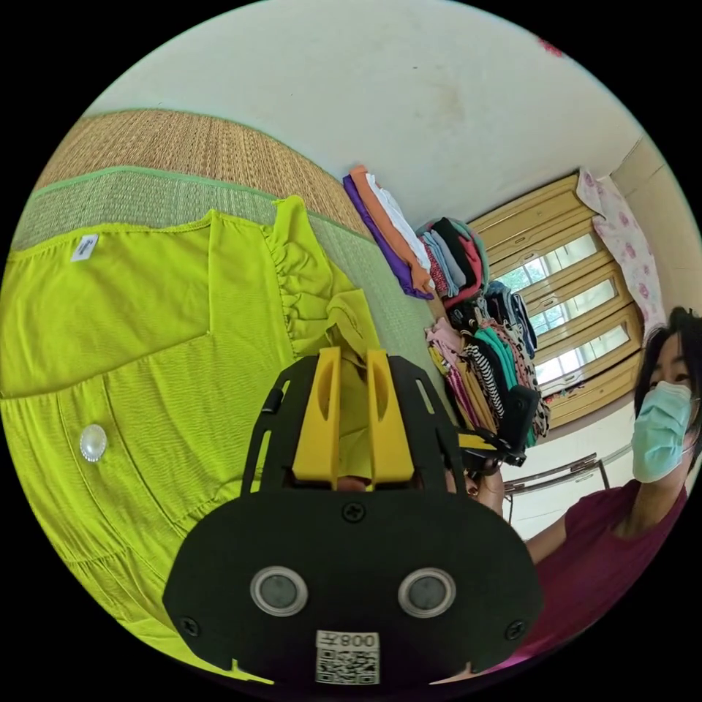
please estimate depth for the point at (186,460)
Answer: The point at (186,460) sits about 4.4 inches away.
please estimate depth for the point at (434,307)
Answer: The point at (434,307) sits about 42.8 inches away.
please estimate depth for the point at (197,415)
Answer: The point at (197,415) sits about 5.2 inches away.
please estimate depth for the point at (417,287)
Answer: The point at (417,287) sits about 28.3 inches away.
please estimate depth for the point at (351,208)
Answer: The point at (351,208) sits about 25.2 inches away.
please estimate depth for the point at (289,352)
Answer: The point at (289,352) sits about 8.8 inches away.
